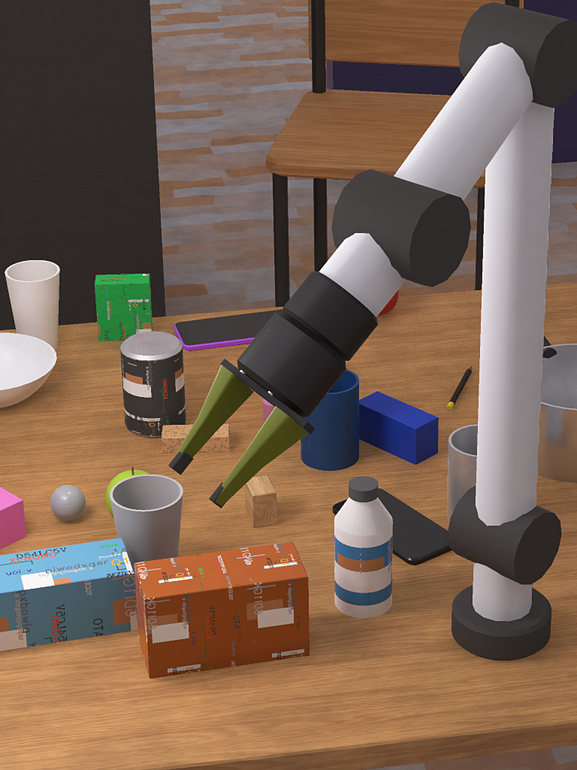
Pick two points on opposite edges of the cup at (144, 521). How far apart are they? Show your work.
Physical size: about 6.8 cm
Opposite edges: (116, 527), (180, 514)
Size in pixels = sqrt((180 - 116)^2 + (527 - 514)^2) = 65 px
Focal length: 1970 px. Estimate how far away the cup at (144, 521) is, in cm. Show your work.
Depth = focal length * physical size / size in pixels = 1970 * 6.8 / 65 = 206.1 cm
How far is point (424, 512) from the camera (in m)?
2.20
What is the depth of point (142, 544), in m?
2.03
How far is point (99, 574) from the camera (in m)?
1.97
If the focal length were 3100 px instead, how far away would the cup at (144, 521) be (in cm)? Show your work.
Depth = focal length * physical size / size in pixels = 3100 * 6.8 / 65 = 324.3 cm
